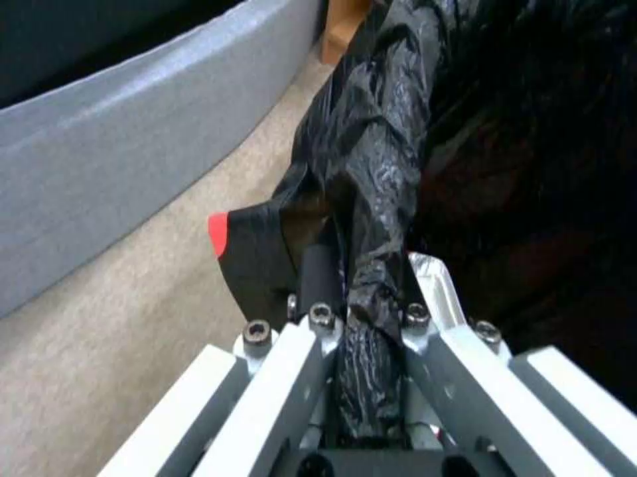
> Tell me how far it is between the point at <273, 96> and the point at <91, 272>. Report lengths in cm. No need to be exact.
About 42 cm, straight-line.
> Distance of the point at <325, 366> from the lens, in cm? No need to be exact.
About 9 cm from the camera.
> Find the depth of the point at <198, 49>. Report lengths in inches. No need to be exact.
Maybe 19 in.
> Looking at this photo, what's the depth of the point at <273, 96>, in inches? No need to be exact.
Roughly 27 in from the viewpoint.
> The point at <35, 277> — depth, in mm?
Roughly 417 mm.
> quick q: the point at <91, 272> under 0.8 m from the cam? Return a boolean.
true
